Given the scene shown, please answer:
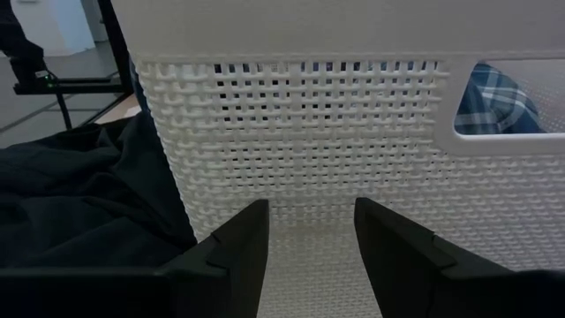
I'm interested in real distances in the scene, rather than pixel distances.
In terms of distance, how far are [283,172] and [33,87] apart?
99.6 centimetres

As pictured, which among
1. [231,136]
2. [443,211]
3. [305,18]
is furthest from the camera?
[443,211]

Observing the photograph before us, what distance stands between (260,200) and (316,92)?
43 millimetres

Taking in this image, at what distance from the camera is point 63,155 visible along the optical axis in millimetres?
235

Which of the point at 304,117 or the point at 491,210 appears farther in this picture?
the point at 491,210

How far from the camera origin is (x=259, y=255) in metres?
0.085

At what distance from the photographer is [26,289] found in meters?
0.036

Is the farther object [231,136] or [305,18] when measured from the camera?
[231,136]

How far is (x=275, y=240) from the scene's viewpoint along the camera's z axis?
13.4 cm

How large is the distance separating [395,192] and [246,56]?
0.264 feet

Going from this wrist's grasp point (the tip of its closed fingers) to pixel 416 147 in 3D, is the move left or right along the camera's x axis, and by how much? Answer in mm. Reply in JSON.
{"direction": "right", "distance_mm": 40}

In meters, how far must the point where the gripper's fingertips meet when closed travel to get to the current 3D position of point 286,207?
0.016

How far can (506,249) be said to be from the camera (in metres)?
0.144

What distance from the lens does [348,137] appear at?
105 mm

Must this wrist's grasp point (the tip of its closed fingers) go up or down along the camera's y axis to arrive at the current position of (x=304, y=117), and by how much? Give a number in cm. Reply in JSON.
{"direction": "up", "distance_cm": 3.4}

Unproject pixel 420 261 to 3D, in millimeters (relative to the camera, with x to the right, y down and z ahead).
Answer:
(31, 22, 63)

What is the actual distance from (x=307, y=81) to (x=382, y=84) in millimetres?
25

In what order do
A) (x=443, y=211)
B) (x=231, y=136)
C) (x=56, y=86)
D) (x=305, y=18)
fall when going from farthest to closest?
(x=56, y=86) > (x=443, y=211) > (x=231, y=136) > (x=305, y=18)

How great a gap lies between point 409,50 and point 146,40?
8.0cm

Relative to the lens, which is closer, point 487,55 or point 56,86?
point 487,55

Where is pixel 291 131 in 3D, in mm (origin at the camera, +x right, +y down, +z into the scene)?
(3, -11, 103)

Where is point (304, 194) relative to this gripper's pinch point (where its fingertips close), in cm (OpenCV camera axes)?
(-0.2, -0.4, 1.0)

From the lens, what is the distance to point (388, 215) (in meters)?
0.088

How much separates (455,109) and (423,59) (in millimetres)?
24

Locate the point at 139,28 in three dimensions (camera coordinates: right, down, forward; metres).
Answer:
(-0.041, -0.038, 0.082)

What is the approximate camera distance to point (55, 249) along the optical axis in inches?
6.53

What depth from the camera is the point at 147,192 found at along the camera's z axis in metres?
0.239
